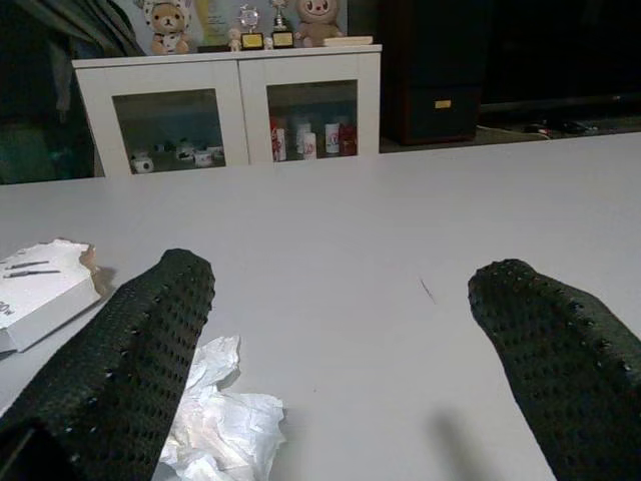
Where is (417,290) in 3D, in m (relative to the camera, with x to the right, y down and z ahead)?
(0.071, 0.040, 0.300)

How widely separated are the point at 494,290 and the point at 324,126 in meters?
1.046

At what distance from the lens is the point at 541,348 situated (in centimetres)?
8.0

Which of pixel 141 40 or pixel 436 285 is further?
pixel 141 40

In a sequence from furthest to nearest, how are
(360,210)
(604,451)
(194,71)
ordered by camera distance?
(194,71) > (360,210) > (604,451)

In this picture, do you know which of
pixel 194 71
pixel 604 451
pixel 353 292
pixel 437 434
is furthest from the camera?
pixel 194 71

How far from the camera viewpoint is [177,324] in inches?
3.09

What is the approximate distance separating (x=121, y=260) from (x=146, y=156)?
2.397ft

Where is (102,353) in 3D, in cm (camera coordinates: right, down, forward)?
(-3.3, 1.8, 6.1)

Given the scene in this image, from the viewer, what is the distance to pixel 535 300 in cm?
8.2

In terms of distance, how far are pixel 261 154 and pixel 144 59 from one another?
1.107 feet

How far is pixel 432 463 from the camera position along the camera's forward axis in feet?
0.577

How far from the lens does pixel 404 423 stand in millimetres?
195

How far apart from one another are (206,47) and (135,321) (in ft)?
4.240

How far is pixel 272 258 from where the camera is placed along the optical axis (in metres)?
0.360

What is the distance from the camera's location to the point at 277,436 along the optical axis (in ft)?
0.615

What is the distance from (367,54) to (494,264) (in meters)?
1.008

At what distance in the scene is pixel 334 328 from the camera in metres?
0.264

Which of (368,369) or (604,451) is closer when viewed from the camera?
(604,451)

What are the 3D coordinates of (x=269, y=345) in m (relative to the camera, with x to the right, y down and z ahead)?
(-0.032, 0.067, 0.251)

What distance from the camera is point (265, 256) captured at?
1.198 ft

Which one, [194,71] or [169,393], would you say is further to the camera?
[194,71]

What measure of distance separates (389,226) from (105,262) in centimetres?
27.1
